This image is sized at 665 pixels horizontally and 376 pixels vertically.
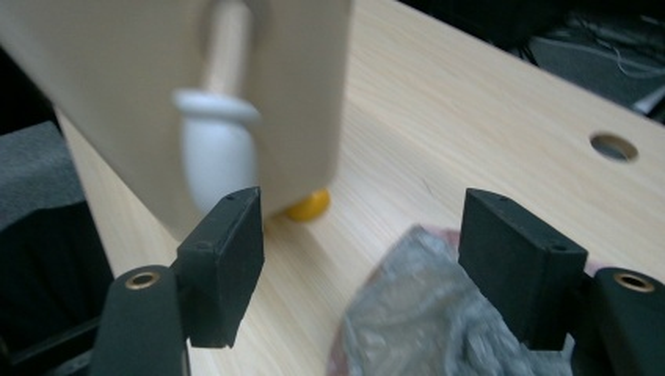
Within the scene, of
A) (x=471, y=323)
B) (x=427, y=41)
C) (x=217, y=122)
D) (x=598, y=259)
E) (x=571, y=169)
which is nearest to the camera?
(x=217, y=122)

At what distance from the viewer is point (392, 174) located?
0.370 meters

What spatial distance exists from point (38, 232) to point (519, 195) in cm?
55.3

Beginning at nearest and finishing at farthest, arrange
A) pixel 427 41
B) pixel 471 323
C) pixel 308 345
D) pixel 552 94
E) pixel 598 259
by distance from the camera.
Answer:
pixel 471 323
pixel 308 345
pixel 598 259
pixel 552 94
pixel 427 41

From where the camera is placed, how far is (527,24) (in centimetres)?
162.6

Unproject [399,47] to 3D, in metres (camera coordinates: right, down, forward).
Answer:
(0.108, -0.225, 0.546)

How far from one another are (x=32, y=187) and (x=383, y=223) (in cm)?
145.7

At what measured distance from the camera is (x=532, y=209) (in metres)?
0.340

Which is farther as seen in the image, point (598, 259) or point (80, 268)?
point (80, 268)

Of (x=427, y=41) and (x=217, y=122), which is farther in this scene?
(x=427, y=41)

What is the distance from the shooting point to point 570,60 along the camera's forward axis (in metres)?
1.694

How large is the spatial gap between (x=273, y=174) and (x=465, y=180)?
232mm

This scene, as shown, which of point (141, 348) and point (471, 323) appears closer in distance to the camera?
point (141, 348)

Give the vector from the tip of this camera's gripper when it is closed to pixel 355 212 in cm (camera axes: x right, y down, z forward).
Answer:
(1.4, 1.8, 22.7)

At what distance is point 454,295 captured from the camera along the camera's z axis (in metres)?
0.244

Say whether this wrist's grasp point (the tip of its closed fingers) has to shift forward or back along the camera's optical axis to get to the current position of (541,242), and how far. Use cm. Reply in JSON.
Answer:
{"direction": "back", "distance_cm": 4.3}

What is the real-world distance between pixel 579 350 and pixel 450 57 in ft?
1.756

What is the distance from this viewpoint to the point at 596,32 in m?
1.844

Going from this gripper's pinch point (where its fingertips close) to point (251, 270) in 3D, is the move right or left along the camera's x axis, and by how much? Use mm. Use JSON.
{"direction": "left", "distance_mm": 29}

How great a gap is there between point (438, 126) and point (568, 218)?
0.563 feet

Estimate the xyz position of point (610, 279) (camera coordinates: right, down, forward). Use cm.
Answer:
(5.2, 1.7, 6.3)

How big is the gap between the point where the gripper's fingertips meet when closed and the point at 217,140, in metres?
0.053

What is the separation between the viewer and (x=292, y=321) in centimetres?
27.1

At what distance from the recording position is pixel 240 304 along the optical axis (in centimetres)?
7.8

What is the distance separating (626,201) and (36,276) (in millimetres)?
630

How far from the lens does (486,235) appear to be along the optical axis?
0.087m

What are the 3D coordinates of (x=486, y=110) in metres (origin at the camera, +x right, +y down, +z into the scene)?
(0.201, -0.100, 0.441)
